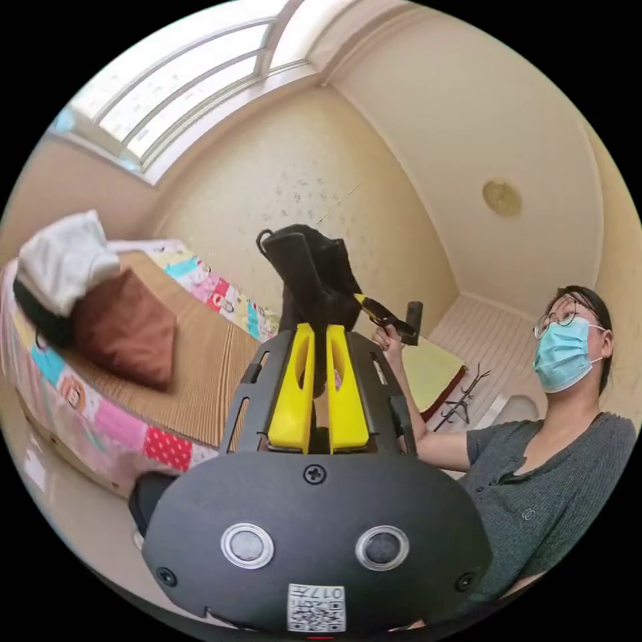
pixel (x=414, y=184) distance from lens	1.693 m
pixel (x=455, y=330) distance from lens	2.550 m
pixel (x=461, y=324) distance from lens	2.500 m
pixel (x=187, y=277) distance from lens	1.014 m
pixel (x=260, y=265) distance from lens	1.649 m
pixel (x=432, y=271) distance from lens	2.311 m
